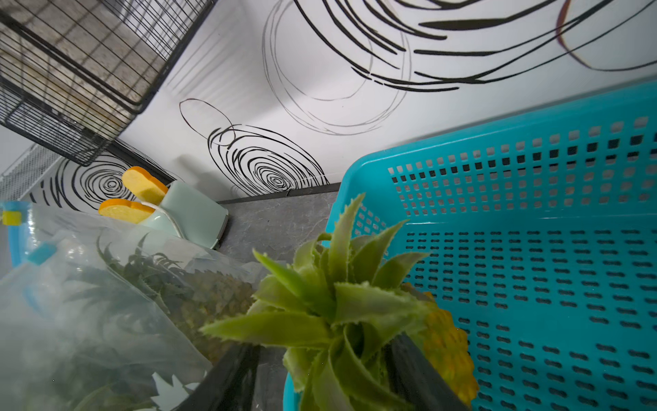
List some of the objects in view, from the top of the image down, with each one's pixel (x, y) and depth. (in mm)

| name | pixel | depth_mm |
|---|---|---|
| yellow sponge | [146, 187] | 544 |
| yellow sponge | [132, 212] | 509 |
| light green container | [201, 221] | 565 |
| turquoise plastic basket | [538, 229] | 232 |

